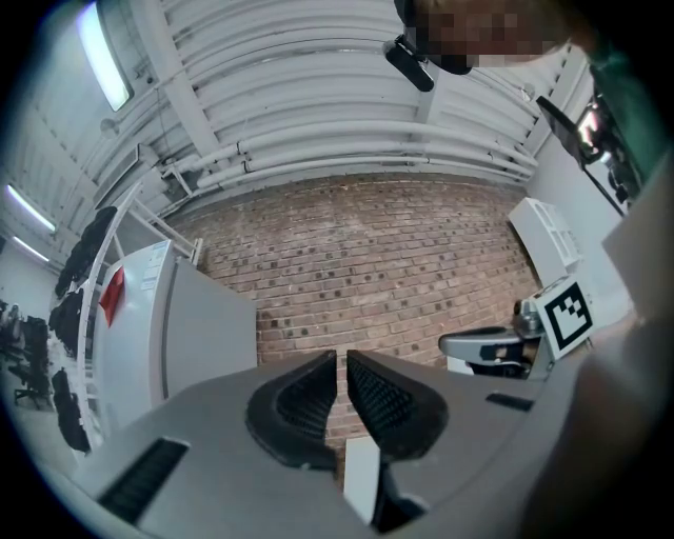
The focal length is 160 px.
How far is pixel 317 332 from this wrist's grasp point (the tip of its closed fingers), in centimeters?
72.3

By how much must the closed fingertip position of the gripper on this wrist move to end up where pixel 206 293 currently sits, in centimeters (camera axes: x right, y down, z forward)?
(-44.1, 2.3, 32.1)

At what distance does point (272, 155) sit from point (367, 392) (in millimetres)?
1454

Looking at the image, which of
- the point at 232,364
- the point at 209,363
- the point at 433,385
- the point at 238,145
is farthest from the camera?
the point at 238,145

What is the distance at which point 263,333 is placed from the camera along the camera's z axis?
772mm

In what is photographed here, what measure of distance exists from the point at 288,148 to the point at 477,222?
1.638 metres

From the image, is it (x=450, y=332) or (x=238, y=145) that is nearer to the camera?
(x=450, y=332)

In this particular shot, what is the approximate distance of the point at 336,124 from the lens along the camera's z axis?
0.863 m

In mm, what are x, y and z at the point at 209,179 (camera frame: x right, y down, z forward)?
(-1061, -745, 979)

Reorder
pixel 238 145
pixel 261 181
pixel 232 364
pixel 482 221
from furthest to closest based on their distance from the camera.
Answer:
pixel 261 181, pixel 482 221, pixel 238 145, pixel 232 364

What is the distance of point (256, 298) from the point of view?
2.789 ft

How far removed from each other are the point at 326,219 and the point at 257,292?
0.649 meters

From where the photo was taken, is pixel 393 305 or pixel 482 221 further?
pixel 482 221

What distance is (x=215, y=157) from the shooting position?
0.838m

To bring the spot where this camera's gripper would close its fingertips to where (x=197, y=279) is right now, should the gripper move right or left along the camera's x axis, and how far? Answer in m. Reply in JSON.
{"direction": "left", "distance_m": 0.446}

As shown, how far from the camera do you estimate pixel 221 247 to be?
100.4 centimetres

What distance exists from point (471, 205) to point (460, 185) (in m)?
0.279

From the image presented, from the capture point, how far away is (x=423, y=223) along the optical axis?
1024mm

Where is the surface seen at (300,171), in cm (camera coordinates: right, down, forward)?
(-33.2, -87.0, 123.8)

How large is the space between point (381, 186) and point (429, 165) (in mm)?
639

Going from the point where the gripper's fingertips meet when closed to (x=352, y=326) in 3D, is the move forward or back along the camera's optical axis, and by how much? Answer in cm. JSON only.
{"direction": "forward", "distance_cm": 66.9}

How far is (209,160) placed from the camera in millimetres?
839

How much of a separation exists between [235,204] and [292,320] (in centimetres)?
112.8

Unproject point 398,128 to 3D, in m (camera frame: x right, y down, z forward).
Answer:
(0.442, -1.042, 0.896)

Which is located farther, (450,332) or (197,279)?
(450,332)

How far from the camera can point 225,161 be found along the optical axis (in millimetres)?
1029

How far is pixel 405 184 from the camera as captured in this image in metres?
1.200
